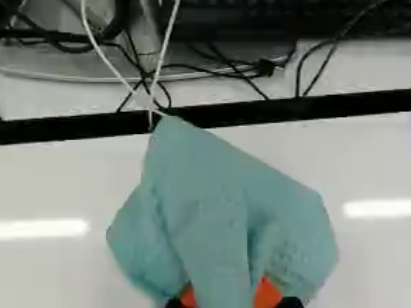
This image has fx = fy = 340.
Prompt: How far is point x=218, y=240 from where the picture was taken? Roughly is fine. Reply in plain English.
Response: Point x=218, y=240 has a depth from the camera of 118 mm.

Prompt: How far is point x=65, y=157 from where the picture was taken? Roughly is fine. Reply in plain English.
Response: Point x=65, y=157 has a depth from the camera of 375 mm.

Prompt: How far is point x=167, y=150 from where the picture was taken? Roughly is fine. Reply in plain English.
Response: Point x=167, y=150 has a depth from the camera of 150 mm.

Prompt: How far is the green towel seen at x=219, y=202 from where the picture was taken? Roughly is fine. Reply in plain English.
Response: The green towel seen at x=219, y=202 has a depth from the camera of 128 mm.

